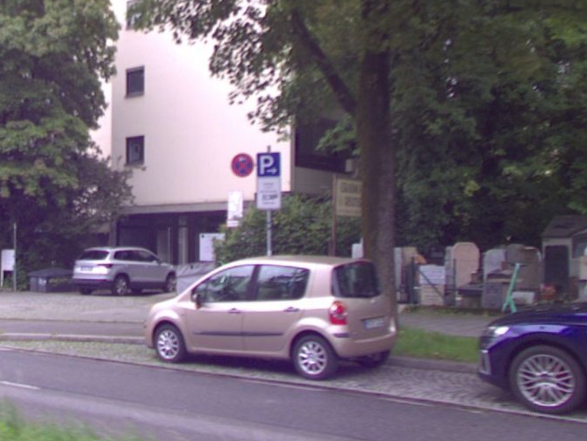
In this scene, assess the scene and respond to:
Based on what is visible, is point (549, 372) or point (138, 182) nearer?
point (549, 372)

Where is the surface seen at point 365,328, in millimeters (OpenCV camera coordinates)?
(884, 1366, 11974)

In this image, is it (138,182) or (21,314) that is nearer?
(21,314)

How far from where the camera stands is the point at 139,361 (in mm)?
12794

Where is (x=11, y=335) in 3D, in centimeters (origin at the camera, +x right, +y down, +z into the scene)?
(-511, 205, 1543)

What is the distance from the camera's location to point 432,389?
10840 millimetres

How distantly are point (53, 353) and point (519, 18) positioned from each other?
28.1ft

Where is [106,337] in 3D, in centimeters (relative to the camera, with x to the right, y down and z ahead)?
(-330, 203, 1533)

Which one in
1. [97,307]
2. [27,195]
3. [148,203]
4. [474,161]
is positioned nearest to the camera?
[97,307]

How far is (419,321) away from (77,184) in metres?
17.8

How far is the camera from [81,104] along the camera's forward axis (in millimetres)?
32368

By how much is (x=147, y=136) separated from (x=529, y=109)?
15.3 meters

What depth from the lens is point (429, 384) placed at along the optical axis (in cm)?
1120

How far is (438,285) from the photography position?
21586mm

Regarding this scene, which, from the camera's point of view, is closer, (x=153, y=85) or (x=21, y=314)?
(x=21, y=314)

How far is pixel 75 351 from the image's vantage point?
44.5ft

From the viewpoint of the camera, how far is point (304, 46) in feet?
50.1

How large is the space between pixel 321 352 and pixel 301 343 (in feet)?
1.05

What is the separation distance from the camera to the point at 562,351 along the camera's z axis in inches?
411

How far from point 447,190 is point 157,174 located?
45.7 ft

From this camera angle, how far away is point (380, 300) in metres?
12.3

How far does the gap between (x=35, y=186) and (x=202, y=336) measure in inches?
686

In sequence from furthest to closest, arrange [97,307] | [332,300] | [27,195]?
1. [27,195]
2. [97,307]
3. [332,300]
